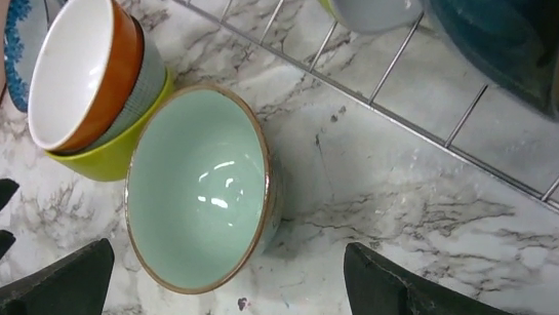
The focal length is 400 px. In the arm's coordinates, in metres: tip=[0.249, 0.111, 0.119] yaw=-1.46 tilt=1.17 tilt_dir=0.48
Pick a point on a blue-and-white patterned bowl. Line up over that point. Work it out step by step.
Blue-and-white patterned bowl: at (34, 6)
Spot straight below the gripper: (354, 255)
Offset right in the image ≈ -0.273 m
Offset up in the image ≈ 0.245 m
Image right, in the arm's axes = (cos(yaw), sin(yaw)) = (cos(-1.46), sin(-1.46)) = (0.111, -0.994)
Image up, in the arm's axes = (-sin(yaw), cos(yaw)) = (0.994, 0.111)
Move = offset right × image right + offset up × image up = -0.273 × (0.111, -0.994) + 0.245 × (0.994, 0.111) = (0.213, 0.299) m
Target = tip + move = (0.249, 0.111) + (0.213, 0.299) = (0.462, 0.410) m
Distance to move = √(0.213² + 0.299²) = 0.367 m
Lined up to begin with (within 0.02 m)? 0.367 ≥ 0.02, so no
